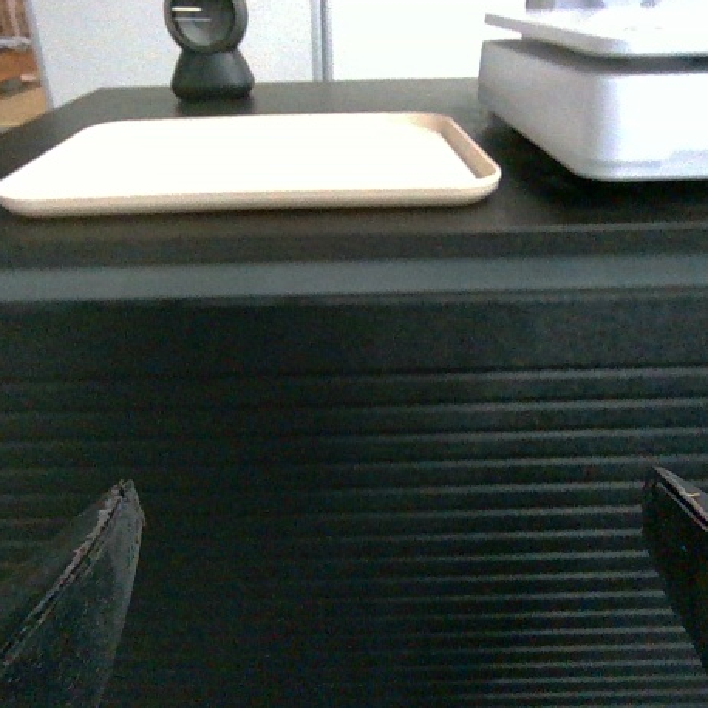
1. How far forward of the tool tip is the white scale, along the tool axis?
262 millimetres from the fingertips.
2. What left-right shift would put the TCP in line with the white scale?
156 millimetres right.
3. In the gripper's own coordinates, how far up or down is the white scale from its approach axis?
Shift 32 millimetres up to line up.
